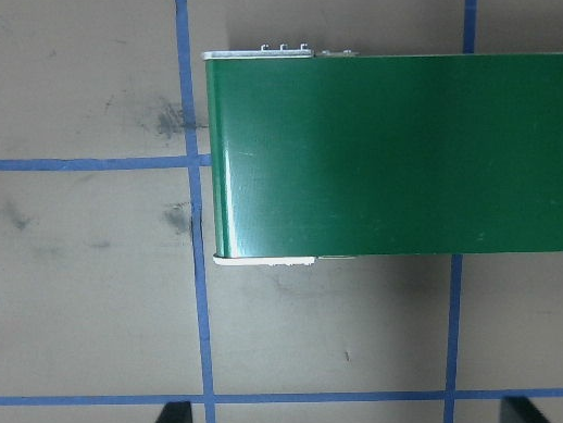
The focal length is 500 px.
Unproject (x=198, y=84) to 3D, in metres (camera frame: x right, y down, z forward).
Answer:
(-0.072, -0.110, 0.444)

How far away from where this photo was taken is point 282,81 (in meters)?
0.370

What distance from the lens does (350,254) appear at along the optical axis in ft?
1.280

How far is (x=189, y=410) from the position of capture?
0.141 metres

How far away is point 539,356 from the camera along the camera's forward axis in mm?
475

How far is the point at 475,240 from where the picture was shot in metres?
0.383

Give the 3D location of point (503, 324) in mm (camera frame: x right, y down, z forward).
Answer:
(214, 109, 471)

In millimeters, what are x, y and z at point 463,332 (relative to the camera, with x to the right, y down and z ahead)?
(176, 116, 474)

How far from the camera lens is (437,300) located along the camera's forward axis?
18.48 inches

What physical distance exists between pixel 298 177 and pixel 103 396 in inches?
12.20

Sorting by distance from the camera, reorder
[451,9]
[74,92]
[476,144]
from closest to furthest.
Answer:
[476,144] → [451,9] → [74,92]

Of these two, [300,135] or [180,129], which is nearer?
[300,135]

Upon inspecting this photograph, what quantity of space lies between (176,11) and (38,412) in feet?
1.352

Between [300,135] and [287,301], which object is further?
[287,301]

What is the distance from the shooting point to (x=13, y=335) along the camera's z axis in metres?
0.498

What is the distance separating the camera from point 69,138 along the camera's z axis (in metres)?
0.458

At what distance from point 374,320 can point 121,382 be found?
258 mm

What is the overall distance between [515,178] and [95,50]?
0.362m

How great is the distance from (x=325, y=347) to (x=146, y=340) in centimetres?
17.5

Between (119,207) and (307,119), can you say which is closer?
(307,119)

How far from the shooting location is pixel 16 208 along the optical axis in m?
0.473

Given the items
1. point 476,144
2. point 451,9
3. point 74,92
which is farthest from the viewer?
point 74,92

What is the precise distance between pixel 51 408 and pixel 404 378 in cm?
35.6
